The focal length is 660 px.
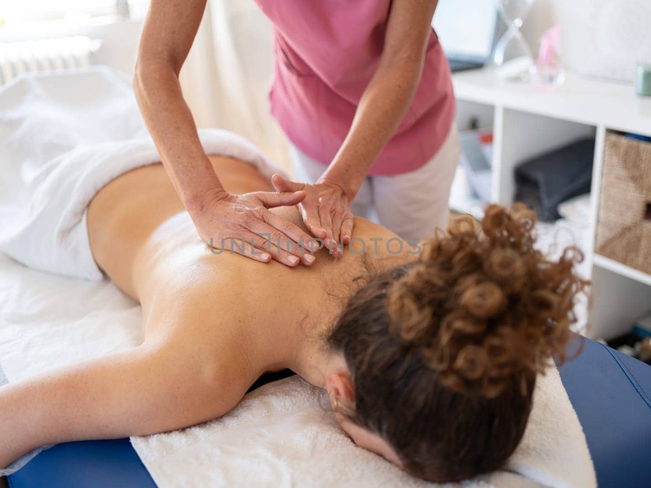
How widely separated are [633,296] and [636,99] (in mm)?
690

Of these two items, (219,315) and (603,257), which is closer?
(219,315)

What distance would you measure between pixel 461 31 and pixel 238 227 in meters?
2.02

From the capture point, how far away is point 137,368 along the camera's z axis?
1.00 m

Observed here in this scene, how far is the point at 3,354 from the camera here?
1331 millimetres

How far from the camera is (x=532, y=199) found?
8.22 feet

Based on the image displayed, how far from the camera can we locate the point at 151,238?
4.73 feet

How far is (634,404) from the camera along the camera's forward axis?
1077 millimetres

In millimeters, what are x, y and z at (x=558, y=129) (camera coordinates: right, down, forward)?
(901, -442, 2554)

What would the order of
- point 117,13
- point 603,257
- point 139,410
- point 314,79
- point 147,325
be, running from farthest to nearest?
1. point 117,13
2. point 603,257
3. point 314,79
4. point 147,325
5. point 139,410

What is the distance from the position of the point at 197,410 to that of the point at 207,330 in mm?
124

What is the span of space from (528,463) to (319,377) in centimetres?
35

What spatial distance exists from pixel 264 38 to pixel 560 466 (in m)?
2.71

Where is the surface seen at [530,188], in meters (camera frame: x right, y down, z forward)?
(0.78, -0.21, 2.50)

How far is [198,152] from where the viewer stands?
1305mm

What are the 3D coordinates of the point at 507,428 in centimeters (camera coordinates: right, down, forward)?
(24, 25, 88)

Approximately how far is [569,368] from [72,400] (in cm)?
84

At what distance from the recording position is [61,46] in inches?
120

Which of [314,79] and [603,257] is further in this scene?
[603,257]

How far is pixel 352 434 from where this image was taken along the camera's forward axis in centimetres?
102

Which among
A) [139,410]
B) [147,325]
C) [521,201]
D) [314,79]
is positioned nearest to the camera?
[139,410]

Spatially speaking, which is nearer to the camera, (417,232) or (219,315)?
(219,315)

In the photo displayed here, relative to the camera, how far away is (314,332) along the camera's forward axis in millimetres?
1116
